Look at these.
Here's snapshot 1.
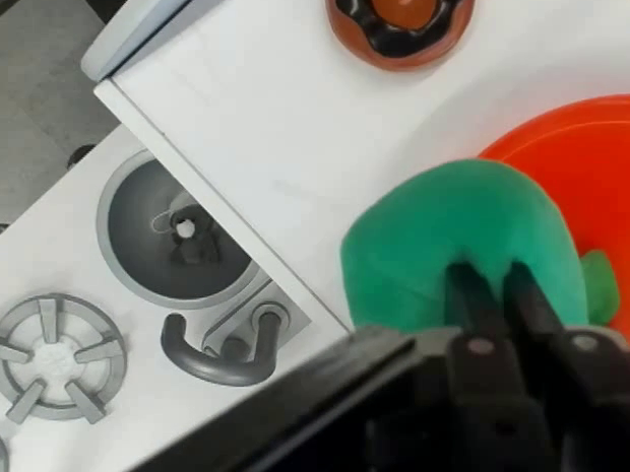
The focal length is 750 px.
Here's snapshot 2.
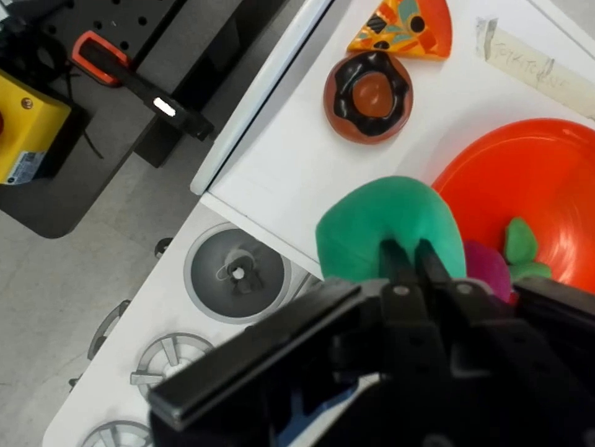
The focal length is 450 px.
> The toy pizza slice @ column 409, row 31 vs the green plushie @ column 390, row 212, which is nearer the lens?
green plushie
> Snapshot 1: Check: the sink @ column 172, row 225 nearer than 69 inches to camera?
Yes
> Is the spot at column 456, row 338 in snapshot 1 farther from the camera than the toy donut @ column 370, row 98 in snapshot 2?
No
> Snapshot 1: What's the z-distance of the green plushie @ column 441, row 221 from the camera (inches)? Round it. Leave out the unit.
7
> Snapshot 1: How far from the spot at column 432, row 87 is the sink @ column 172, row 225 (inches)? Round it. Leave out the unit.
19
